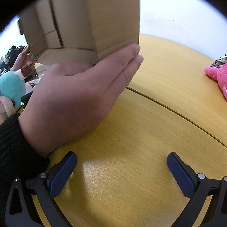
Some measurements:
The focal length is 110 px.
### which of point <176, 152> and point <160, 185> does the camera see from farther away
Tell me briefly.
Point <176, 152>, I'd say.

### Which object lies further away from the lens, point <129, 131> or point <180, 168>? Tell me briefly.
Point <129, 131>.

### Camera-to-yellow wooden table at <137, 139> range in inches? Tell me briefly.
5.3in from the camera.

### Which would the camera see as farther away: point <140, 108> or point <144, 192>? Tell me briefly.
point <140, 108>

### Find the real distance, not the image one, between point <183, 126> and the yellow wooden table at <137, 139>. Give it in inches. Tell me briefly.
~3.1in

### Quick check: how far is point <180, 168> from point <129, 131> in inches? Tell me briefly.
Straight line: 3.3in.

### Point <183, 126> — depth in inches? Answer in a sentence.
The camera is 5.5in from point <183, 126>.

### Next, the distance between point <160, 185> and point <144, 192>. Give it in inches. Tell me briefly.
About 0.8in.

